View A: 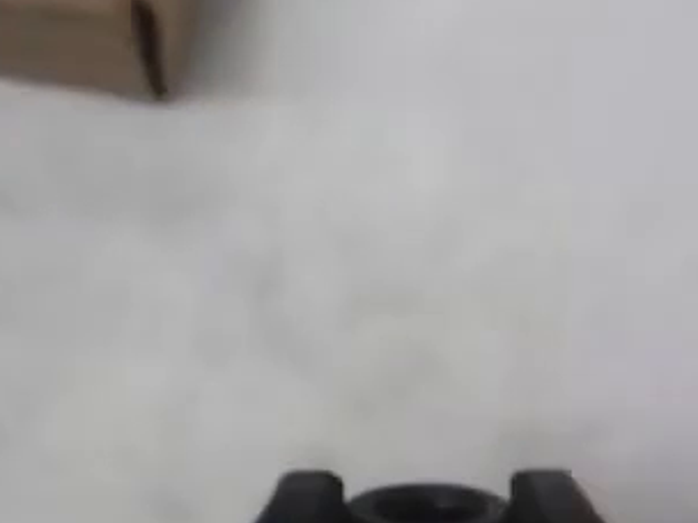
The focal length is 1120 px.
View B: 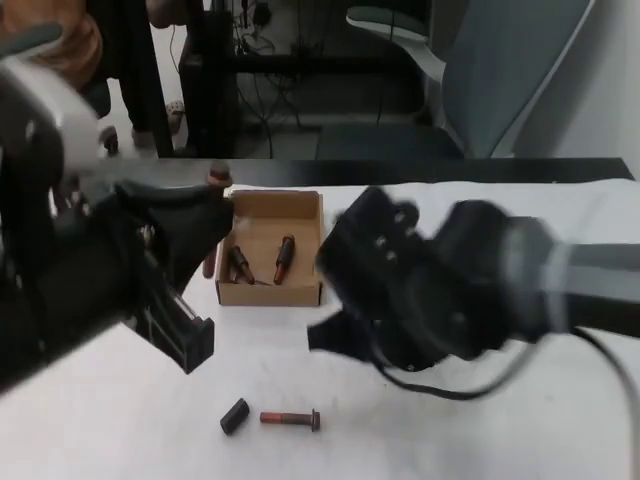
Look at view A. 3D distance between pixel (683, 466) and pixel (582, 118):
7.7 centimetres
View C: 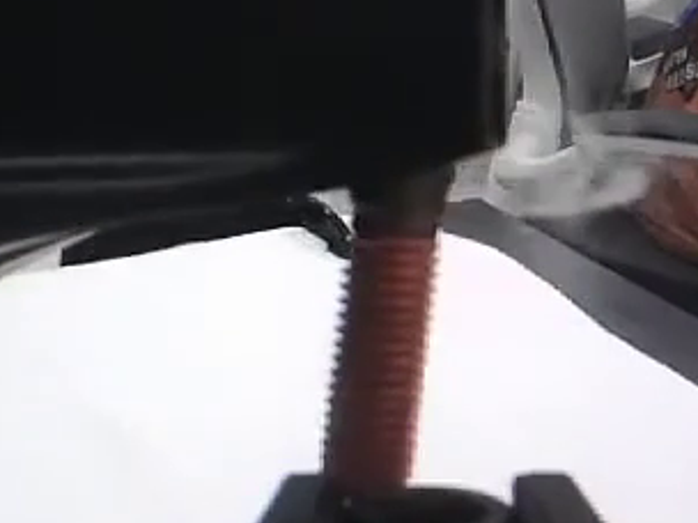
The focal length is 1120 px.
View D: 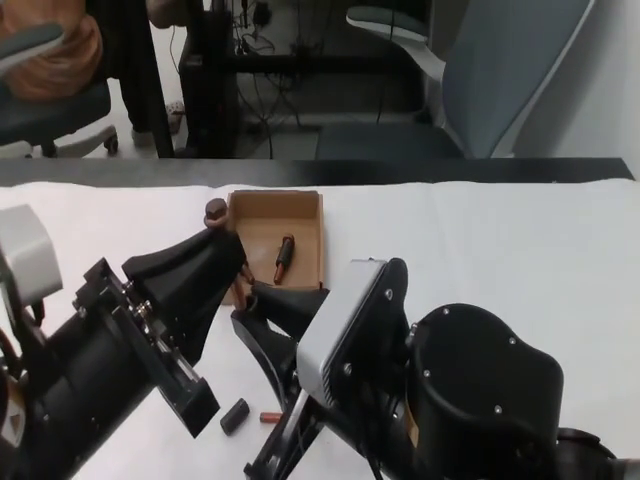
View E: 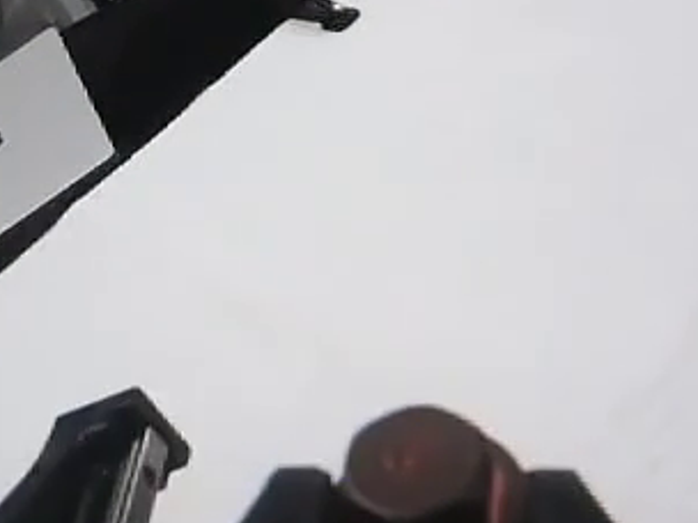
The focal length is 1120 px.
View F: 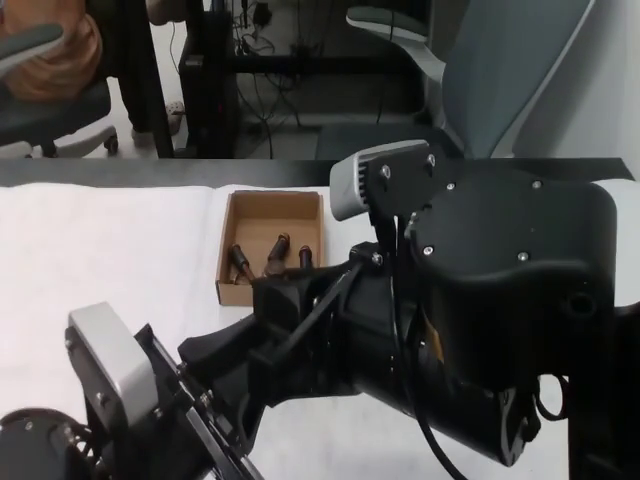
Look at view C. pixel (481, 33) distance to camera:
10.1 centimetres
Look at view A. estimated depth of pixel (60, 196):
23.3 centimetres
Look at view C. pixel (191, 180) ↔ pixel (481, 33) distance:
2.9 centimetres
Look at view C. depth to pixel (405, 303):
11.0 centimetres
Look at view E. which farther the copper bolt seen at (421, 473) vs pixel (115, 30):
Pixel (115, 30)
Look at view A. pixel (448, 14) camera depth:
24.8 centimetres
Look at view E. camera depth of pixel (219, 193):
65.6 centimetres
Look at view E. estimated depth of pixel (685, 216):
49.5 centimetres
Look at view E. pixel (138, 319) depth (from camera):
60.2 centimetres
